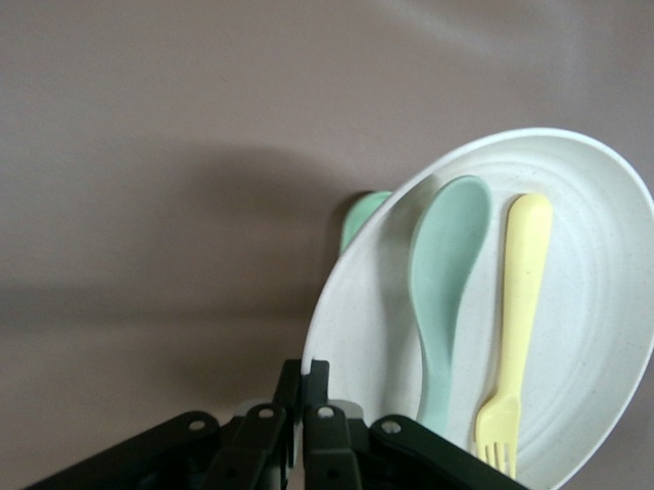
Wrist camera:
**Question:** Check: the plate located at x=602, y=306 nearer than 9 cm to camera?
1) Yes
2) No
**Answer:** 2

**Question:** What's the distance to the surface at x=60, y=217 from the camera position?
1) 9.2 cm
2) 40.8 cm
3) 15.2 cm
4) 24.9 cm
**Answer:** 4

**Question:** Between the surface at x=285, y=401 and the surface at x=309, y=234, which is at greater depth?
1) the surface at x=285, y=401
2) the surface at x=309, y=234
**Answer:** 2

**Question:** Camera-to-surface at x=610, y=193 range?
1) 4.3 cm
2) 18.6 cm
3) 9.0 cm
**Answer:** 2

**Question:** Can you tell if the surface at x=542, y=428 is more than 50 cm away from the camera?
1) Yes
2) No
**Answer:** 2

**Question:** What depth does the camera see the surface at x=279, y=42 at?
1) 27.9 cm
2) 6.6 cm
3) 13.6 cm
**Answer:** 1

